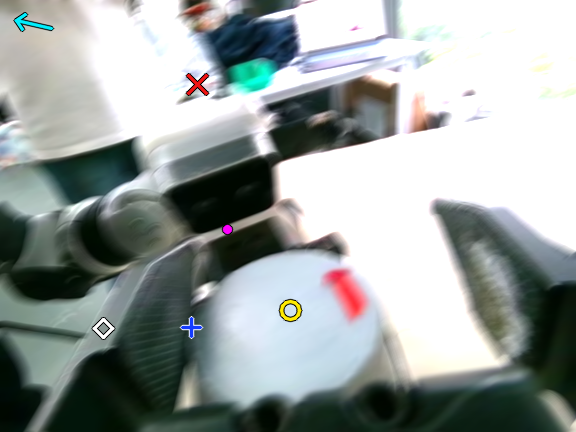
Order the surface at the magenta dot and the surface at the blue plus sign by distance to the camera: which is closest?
the surface at the blue plus sign
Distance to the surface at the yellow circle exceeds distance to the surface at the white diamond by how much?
2.4 cm
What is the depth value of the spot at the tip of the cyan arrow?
84.3 cm
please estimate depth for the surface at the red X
139.0 cm
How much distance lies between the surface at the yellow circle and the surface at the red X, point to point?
145.2 cm
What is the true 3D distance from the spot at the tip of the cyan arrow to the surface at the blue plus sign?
110.3 cm
